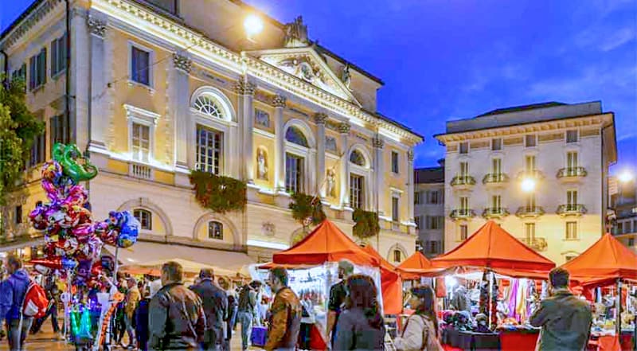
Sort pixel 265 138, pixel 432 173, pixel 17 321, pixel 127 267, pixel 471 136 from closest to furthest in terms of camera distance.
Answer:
pixel 17 321, pixel 127 267, pixel 265 138, pixel 471 136, pixel 432 173

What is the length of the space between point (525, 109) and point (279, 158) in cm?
2555

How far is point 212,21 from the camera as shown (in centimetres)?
2900

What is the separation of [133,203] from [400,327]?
12190mm

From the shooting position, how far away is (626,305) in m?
17.3

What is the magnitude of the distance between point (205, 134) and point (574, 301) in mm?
22738

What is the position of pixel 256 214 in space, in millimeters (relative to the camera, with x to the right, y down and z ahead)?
(-2690, 1701, 29109)

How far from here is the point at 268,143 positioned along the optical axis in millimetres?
30703

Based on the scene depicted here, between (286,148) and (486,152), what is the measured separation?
879 inches

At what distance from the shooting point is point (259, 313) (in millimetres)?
14805

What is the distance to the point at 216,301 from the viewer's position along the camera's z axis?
810 centimetres

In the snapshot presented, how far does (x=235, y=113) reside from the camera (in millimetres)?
28938

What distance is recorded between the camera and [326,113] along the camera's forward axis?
112 ft

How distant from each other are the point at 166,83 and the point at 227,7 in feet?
19.7

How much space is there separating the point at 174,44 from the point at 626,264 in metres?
18.5

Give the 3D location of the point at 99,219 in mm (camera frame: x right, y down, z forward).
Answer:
(-7309, 1464, 22328)

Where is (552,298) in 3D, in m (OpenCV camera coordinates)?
(2.33, 1.22, 6.63)

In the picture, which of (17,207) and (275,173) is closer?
(17,207)

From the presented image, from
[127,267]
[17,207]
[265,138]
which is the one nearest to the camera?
[127,267]

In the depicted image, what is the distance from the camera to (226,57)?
28312 millimetres

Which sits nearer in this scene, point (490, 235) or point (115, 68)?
point (490, 235)

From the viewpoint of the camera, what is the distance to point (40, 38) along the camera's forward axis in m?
25.3

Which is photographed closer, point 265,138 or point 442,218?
point 265,138
